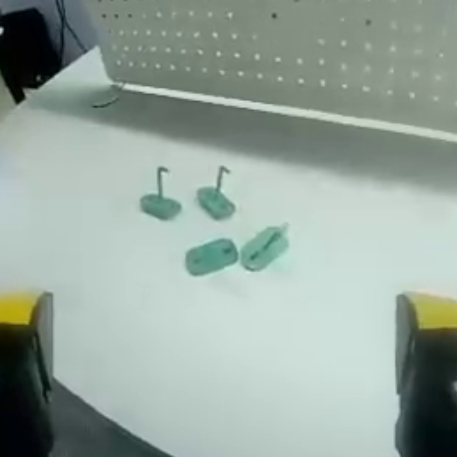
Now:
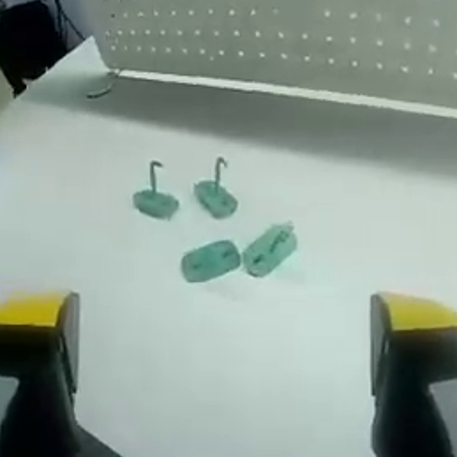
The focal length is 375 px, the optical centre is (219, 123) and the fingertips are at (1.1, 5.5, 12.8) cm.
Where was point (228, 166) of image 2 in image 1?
[230, 174]
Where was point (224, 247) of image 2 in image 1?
[225, 245]
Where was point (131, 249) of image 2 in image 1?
[137, 246]
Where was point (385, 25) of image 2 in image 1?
[373, 53]
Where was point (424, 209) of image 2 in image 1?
[405, 216]
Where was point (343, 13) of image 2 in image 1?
[334, 41]
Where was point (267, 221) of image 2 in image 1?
[263, 223]
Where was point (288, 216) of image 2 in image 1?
[284, 219]
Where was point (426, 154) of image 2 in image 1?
[407, 169]
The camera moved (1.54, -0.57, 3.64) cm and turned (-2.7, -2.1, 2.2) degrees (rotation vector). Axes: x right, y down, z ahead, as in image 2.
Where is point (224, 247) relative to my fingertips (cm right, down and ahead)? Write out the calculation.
Same point in image 1: (225, 245)
Lens distortion: small
With the camera's turn undone = (225, 245) rotated by (2.7, 2.1, -2.2) degrees = (243, 225)
Shift in y = 225 - 247 = -22 px
Pixels from centre = 225 - 123 = 102 px
Depth = (focal length * move down - pixels from centre * move ahead) / shift = (375 * (-0.57) - 102 * 3.64) / (-22) = (-213.75 - 371.28) / (-22) = -585.03 / (-22) = 26.6 cm
Right of the camera ~ 0.4 cm
Down from the camera ~ 9.2 cm
Offset = (right, down, depth) - fingertips = (0.4, 9.2, 26.6) - (1.1, 5.5, 12.8) = (-0.7, 3.7, 13.8) cm
Between the fingers? no
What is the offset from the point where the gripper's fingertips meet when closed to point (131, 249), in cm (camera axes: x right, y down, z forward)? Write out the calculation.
Same point in image 1: (137, 246)
Lens distortion: significant, but it mostly cancels in the depth
With the camera's turn undone = (137, 246) rotated by (2.7, 2.1, -2.2) degrees = (157, 229)
Shift in x = 157 - 131 = 26 px
Pixels from centre = 157 - 219 = -62 px
Depth = (focal length * move right - pixels from centre * move ahead) / shift = (375 * 1.54 - (-62) * 3.64) / 26 = (577.5 - (-225.68)) / 26 = 803.18 / 26 = 30.9 cm
Right of the camera ~ -7.8 cm
Down from the camera ~ 11.1 cm
Offset = (right, down, depth) - fingertips = (-7.8, 11.1, 30.9) - (1.1, 5.5, 12.8) = (-8.9, 5.6, 18.1) cm
Between the fingers? no
